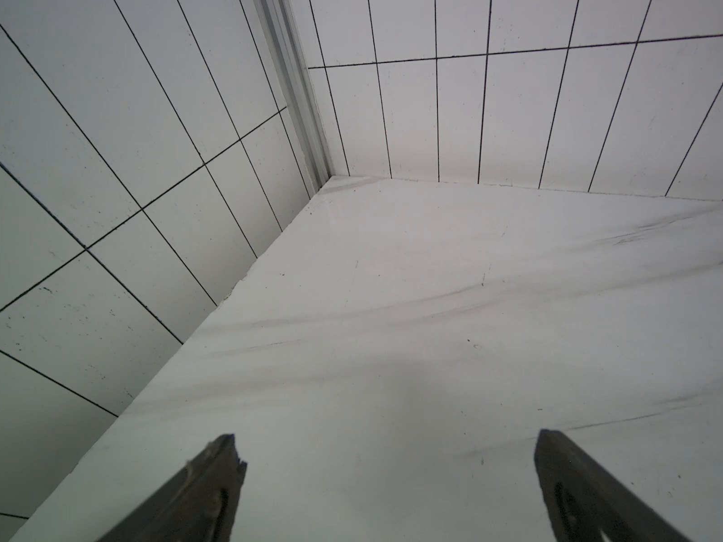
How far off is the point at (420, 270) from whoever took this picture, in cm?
Roughly 30.3 cm.
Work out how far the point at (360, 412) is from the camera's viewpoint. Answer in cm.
The camera is 21.9 cm from the point at (360, 412).
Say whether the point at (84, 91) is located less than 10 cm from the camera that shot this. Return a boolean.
false
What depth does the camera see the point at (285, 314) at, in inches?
I'd say 11.8 in.
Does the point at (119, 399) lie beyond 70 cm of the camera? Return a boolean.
false
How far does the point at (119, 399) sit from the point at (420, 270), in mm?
About 313 mm, straight-line.
